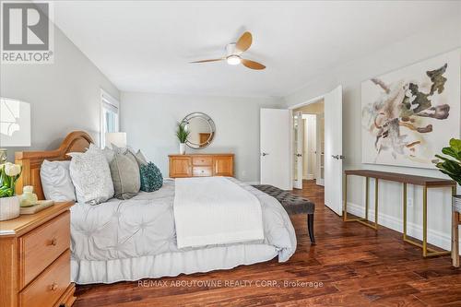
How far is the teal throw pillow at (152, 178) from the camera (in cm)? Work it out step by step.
Opposite edges: (150, 161), (150, 192)
Actual span ≈ 34.3 cm
Apparent span = 192 − 161 = 31 px
Focal length ≈ 230 px
Distance from the camera = focal length × actual span ÷ apparent span = 230 × 34.3 ÷ 31 = 254.5 cm
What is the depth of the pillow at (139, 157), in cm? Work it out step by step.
Opposite edges: (132, 149), (143, 165)
Actual span ≈ 23.4 cm
Apparent span = √((143 − 132)² + (165 − 149)²) = 19 px
Distance from the camera = focal length × actual span ÷ apparent span = 230 × 23.4 ÷ 19 = 283.3 cm
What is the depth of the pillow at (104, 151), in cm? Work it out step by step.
Opposite edges: (89, 145), (114, 157)
Actual span ≈ 27.8 cm
Apparent span = √((114 − 89)² + (157 − 145)²) = 28 px
Distance from the camera = focal length × actual span ÷ apparent span = 230 × 27.8 ÷ 28 = 228.4 cm
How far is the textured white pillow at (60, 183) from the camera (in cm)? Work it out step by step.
Opposite edges: (57, 160), (57, 201)
Actual span ≈ 33.4 cm
Apparent span = 201 − 160 = 41 px
Distance from the camera = focal length × actual span ÷ apparent span = 230 × 33.4 ÷ 41 = 187.4 cm
